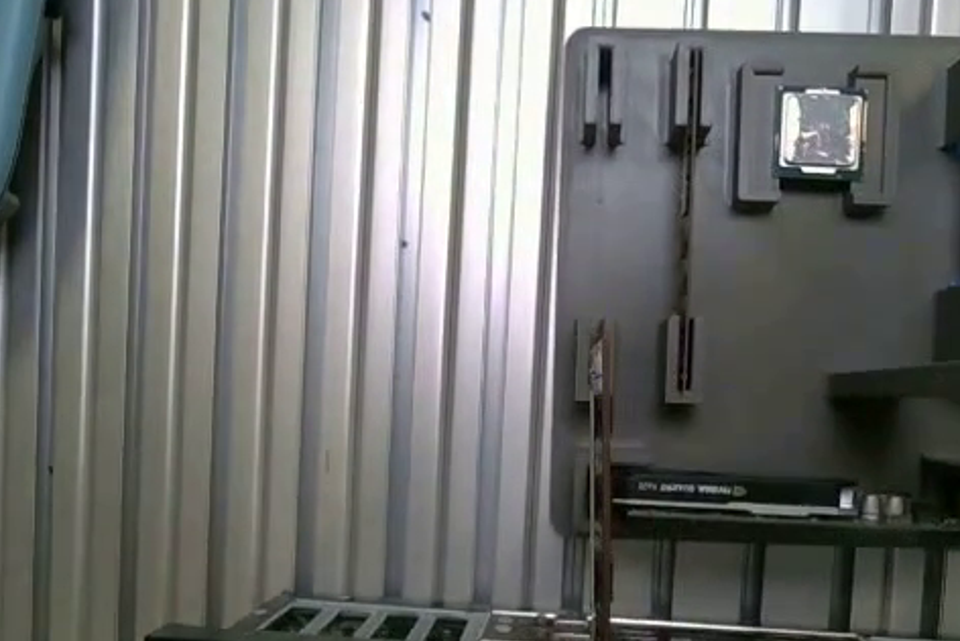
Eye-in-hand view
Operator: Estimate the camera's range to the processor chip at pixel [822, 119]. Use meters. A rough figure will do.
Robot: ~0.32 m
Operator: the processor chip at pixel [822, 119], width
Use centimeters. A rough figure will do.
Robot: ~3 cm
